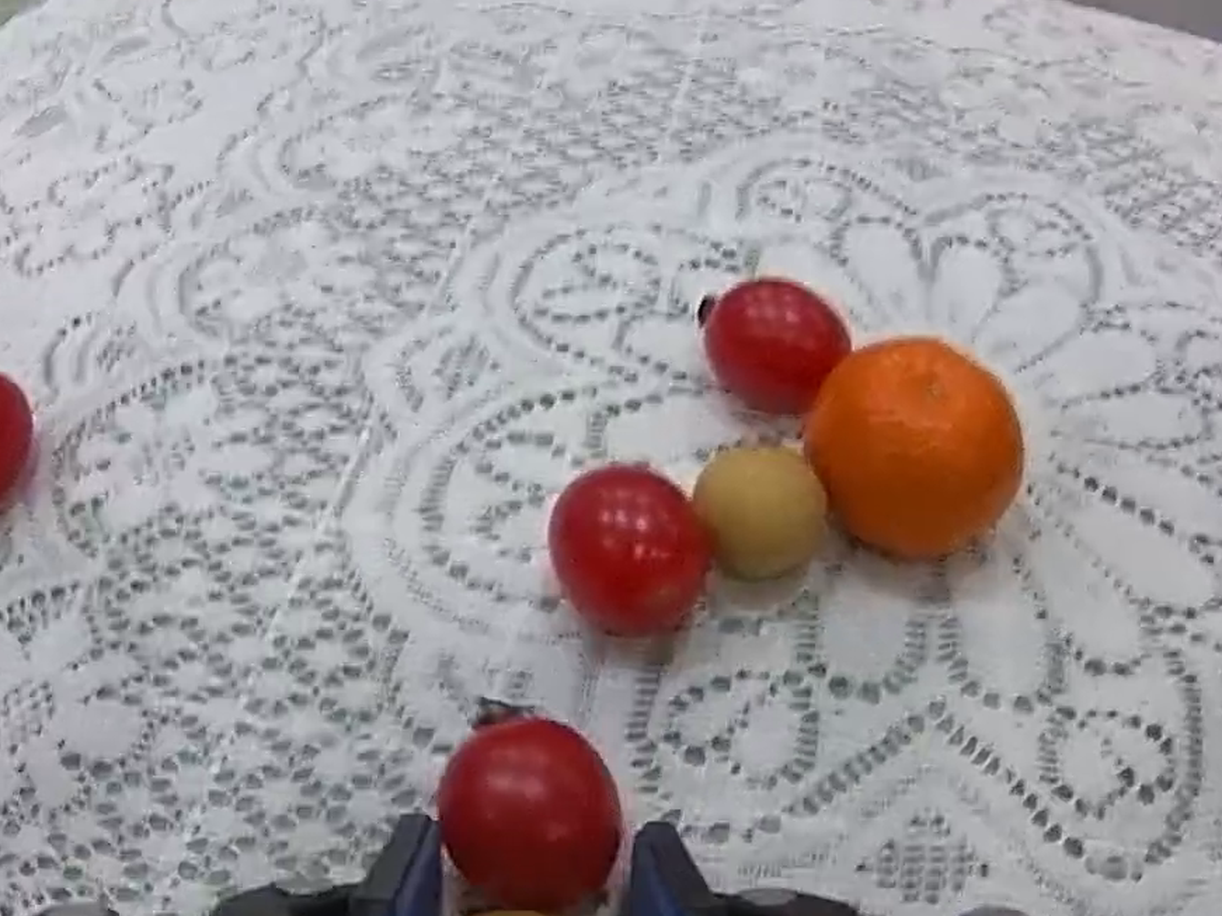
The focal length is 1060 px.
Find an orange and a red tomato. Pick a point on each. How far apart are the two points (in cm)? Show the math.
Orange: at (911, 435), depth: about 18.4 cm
Red tomato: at (630, 549), depth: about 18.3 cm
Difference across the image: about 5.6 cm
Depth difference = 18.4 - 18.3 = 0.1 cm
Straight-line distance = sqrt(difference across the image^2 + depth difference^2) = sqrt(5.6^2 + 0.1^2) = 5.6 cm
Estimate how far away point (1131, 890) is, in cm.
15.9
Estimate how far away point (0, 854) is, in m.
0.179
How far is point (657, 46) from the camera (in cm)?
35.7
